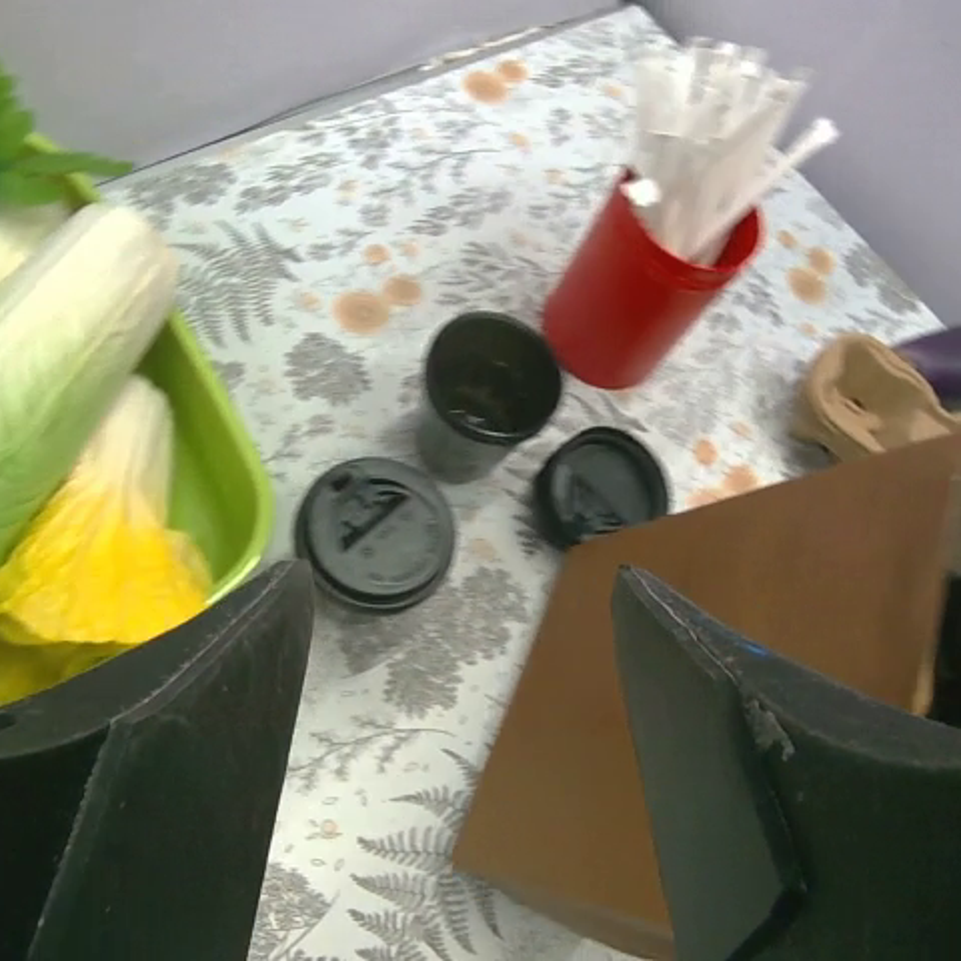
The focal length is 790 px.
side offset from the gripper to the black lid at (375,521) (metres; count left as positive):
0.050
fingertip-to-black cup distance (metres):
0.408
